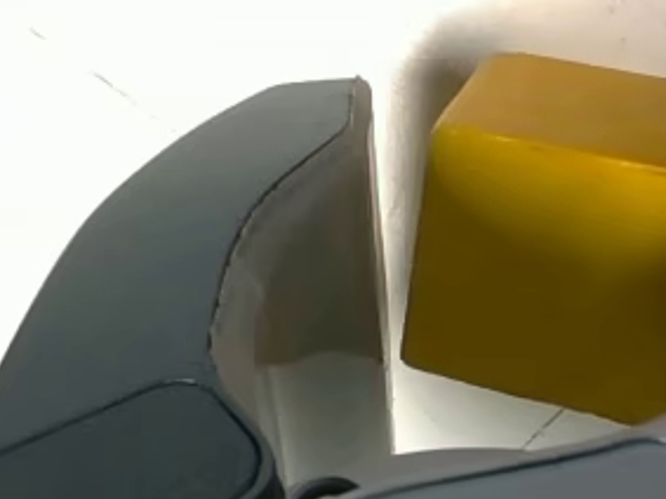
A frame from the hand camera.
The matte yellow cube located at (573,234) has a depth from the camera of 120 millimetres.
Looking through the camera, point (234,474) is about 69 millimetres away.
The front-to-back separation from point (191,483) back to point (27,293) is 153 millimetres.
